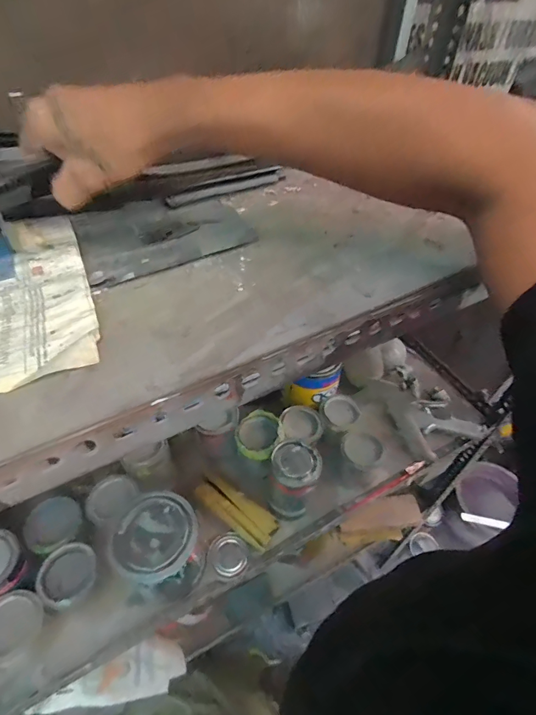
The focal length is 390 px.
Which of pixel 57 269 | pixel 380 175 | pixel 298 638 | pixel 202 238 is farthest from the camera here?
pixel 298 638

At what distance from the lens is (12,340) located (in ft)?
0.894

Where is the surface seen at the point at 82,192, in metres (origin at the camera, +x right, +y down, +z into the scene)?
(-0.145, -0.129, 0.307)

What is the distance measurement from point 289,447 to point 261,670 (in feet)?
3.094

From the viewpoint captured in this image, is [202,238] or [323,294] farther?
[202,238]

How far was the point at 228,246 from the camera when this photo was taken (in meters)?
0.365

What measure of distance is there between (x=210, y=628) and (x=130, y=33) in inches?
38.90

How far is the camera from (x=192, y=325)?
28.4 centimetres

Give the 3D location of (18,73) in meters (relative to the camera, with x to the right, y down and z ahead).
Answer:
(-0.341, -0.389, 0.539)

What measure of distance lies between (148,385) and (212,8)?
53.3 cm

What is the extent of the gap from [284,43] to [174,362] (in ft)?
1.818

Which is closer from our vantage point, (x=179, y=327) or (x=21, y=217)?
(x=179, y=327)

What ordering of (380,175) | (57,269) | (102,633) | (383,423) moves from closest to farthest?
(380,175), (57,269), (102,633), (383,423)

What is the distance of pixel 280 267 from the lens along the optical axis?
33.8 cm

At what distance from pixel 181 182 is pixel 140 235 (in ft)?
0.253

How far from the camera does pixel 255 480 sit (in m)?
0.618

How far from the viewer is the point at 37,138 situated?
0.291 m

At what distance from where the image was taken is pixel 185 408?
225mm

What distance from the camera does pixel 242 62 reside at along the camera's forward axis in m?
0.545

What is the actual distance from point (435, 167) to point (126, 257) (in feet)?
0.827

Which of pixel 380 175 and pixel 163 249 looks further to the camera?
pixel 163 249

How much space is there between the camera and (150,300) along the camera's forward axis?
1.013 ft

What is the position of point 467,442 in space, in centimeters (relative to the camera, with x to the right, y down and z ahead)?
(35.3, 15.1, 69.8)
